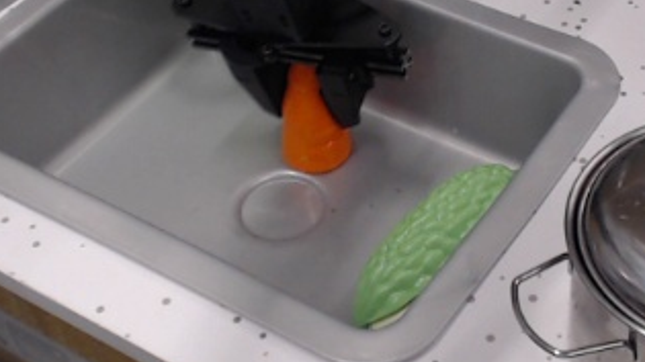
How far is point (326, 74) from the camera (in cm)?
52.6
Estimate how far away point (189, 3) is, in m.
0.54
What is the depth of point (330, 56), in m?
0.53
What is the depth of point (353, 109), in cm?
54.7
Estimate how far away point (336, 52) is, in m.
0.53
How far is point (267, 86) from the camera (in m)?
0.56
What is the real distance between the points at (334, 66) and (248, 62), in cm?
4.1
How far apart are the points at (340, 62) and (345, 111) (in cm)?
3.2
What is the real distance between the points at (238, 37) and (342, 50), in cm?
5.0
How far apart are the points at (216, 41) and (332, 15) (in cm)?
6.2
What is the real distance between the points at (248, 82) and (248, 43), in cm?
1.9
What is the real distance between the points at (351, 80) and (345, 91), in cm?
0.5
